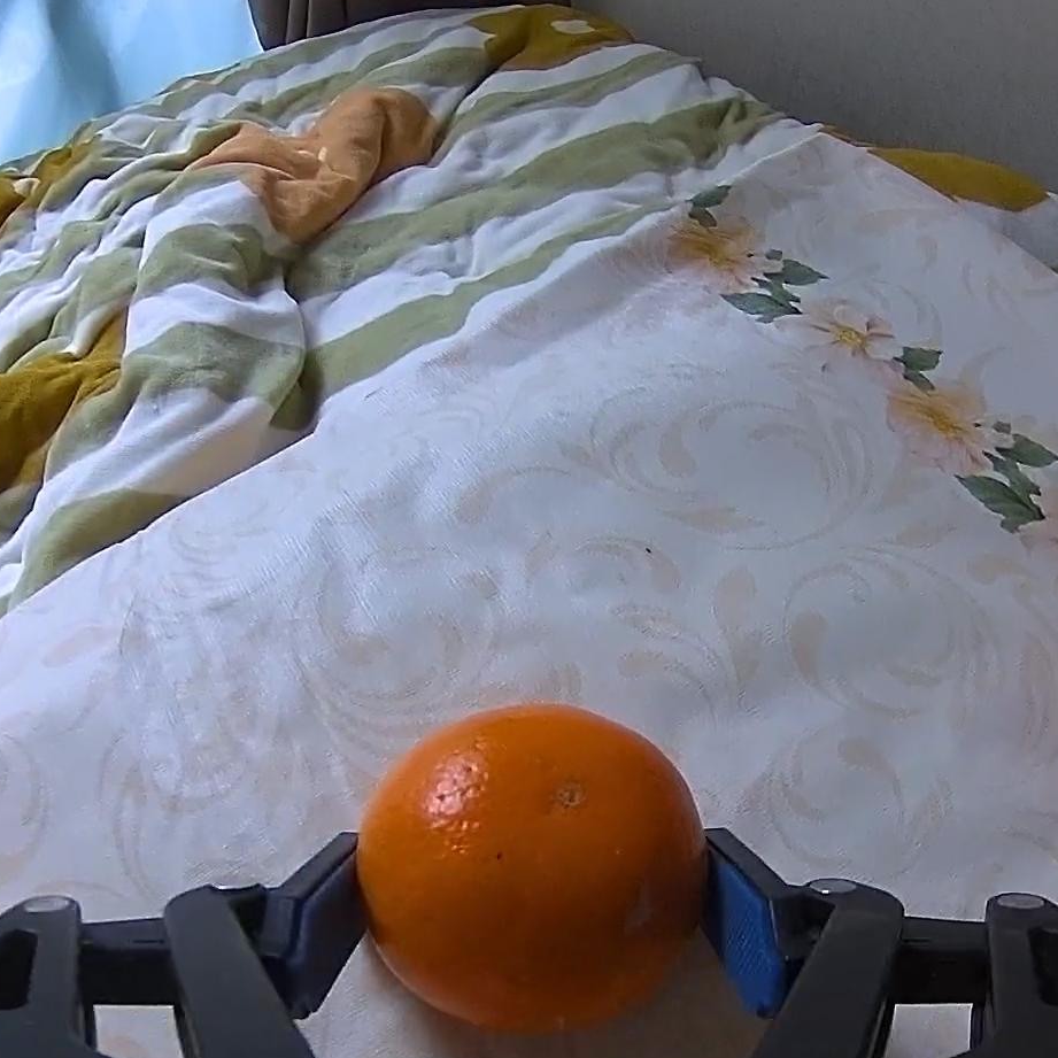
How far should the jaws open to grab the large orange near (x=531, y=850)? Round it. Tell me briefly.
I'd say 2 in.

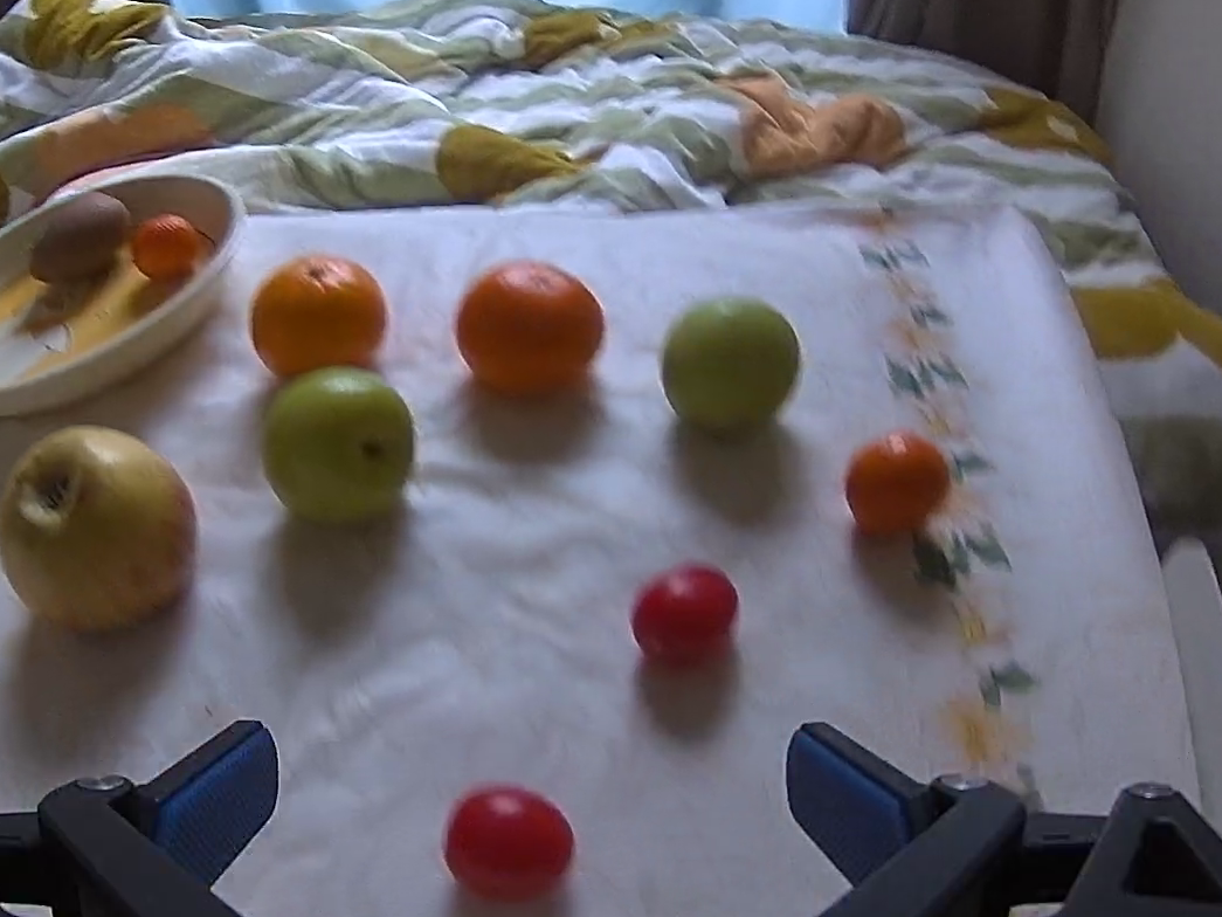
How far should the jaws open to grab the green fruit near (x=732, y=353)? Round it. Tell me briefly.
I'd say 2 in.

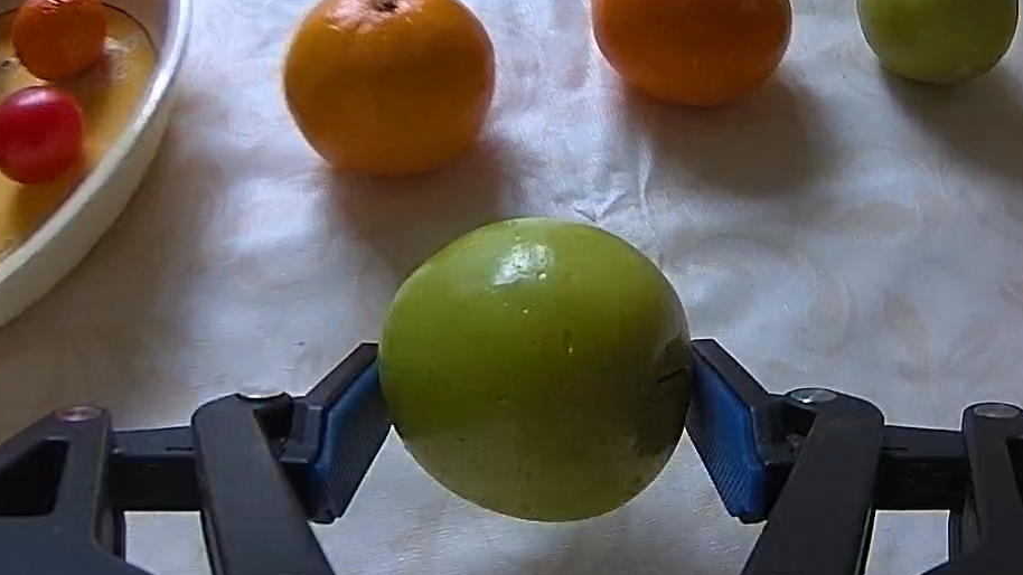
How far should the jaws open to grab the green apple near (x=535, y=346)? Round it. Tell me briefly.
I'd say 2 in.

